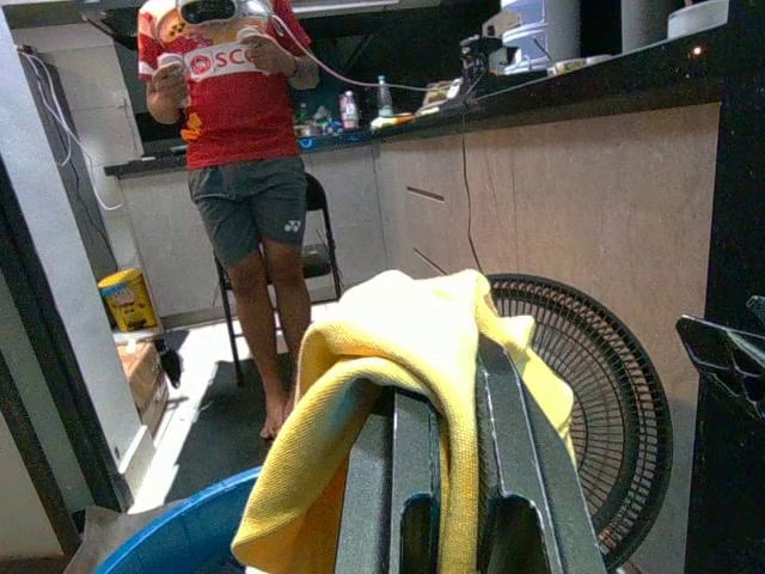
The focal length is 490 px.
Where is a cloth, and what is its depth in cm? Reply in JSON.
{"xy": [248, 202], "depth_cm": 140.1}
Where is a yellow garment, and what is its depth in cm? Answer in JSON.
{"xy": [402, 331], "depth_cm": 8.4}
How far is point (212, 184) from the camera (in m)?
1.36
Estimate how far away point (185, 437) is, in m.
1.41
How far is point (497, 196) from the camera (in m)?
1.08
